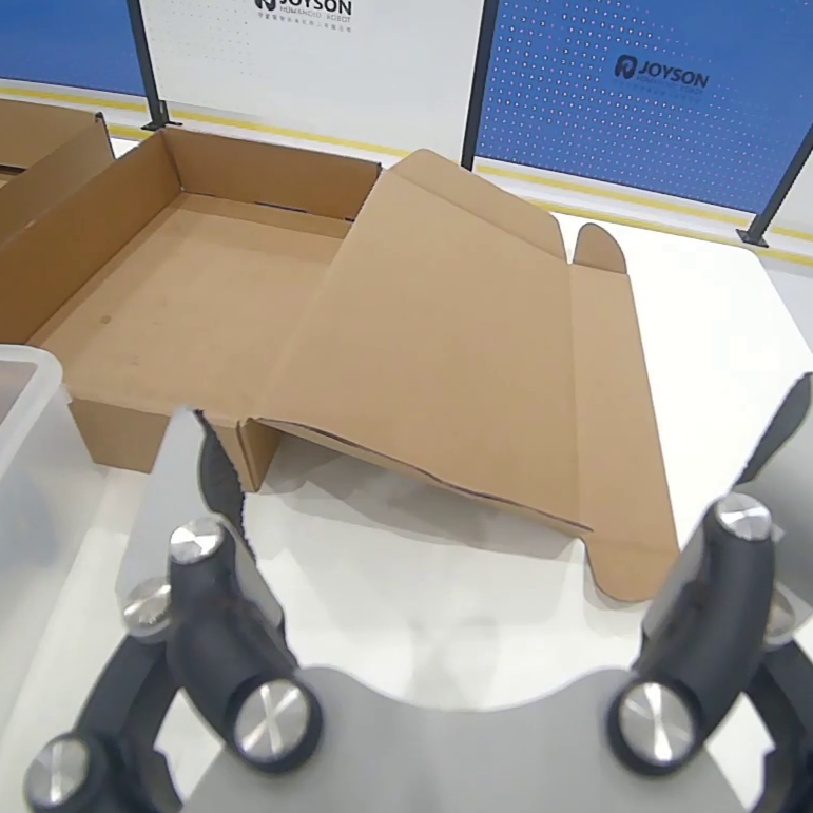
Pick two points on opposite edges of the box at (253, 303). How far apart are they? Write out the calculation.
True size ≈ 47.7 cm
Opposite edges: (9, 239), (651, 409)
Apparent size = √((651 - 9)² + (409 - 239)²) = 664 px
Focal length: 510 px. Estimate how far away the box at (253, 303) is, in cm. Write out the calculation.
Depth = focal length · true size / apparent size = 510 · 47.7 / 664 = 36.6 cm
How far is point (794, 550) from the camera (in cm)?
8.2
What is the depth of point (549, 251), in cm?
50.3
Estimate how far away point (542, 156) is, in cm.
234.4
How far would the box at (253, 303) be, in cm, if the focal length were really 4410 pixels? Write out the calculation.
Depth = focal length · true size / apparent size = 4410 · 47.7 / 664 = 316.8 cm
